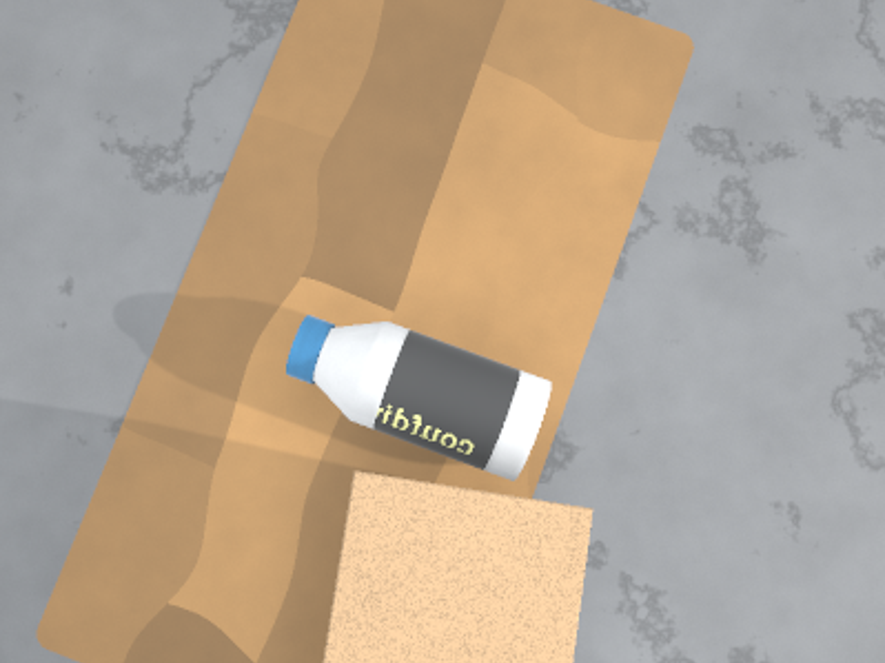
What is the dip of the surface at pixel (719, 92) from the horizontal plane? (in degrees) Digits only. 0
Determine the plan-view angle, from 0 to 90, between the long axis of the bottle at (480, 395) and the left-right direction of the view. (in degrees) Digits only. 20
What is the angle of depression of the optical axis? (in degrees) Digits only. 78
